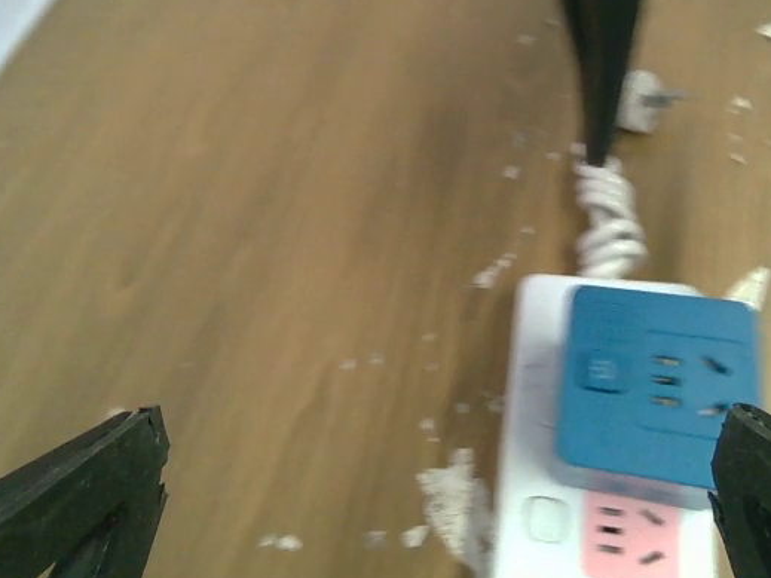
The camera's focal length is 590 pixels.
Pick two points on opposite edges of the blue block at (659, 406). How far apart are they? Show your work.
Real span ≈ 7.2 cm
Edges: (649, 499), (671, 295)
Span in the image = √((671 - 649)² + (499 - 295)²) = 205 px
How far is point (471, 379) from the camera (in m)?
0.28
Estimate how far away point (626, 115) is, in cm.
32.4
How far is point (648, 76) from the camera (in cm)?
32.6
